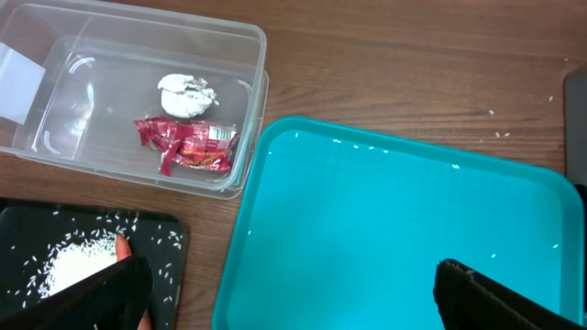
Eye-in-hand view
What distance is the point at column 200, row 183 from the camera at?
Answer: 28.9 centimetres
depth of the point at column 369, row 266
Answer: 36.4 centimetres
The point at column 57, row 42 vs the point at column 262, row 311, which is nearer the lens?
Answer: the point at column 262, row 311
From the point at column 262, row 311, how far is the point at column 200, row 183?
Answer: 17.8 centimetres
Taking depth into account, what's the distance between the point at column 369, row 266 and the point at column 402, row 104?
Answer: 22.4 centimetres
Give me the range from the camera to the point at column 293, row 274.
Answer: 36.3 centimetres
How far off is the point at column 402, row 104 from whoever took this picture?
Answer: 41.5 centimetres
